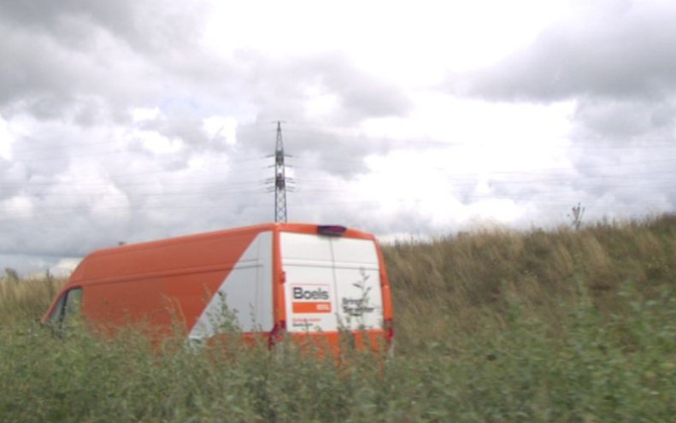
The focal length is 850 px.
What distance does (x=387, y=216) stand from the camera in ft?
25.3

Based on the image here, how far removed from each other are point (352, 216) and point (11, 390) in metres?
3.50

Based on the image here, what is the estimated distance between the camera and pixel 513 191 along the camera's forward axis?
6993mm

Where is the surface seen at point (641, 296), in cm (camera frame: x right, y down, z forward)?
(115, 32, 330)

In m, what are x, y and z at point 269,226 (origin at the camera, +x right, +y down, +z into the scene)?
(-0.69, 0.16, 8.65)

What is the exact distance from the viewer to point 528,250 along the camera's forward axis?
684 centimetres

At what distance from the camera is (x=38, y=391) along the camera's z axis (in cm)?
554

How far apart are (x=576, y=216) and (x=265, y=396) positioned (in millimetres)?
27599

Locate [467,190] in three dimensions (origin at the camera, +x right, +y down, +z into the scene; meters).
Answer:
(1.05, -0.15, 7.09)

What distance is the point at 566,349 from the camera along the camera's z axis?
390cm

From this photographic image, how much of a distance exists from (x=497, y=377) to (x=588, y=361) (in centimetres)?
53

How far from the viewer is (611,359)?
3347 mm

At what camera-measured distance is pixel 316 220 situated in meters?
8.29

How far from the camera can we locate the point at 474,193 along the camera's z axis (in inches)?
283

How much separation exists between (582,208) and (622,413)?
28.1 m

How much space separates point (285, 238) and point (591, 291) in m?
4.82

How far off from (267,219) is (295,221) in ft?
1.26

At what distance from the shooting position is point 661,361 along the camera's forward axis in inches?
122
